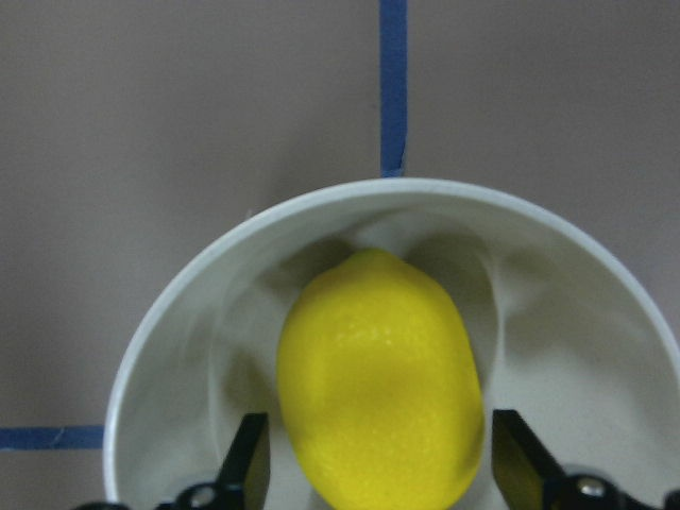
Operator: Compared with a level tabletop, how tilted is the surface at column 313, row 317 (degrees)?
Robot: 57
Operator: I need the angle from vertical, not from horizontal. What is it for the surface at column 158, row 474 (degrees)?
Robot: 17
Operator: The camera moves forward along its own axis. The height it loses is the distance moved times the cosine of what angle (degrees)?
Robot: 9
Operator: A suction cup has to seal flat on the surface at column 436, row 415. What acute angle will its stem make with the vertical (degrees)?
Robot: 17
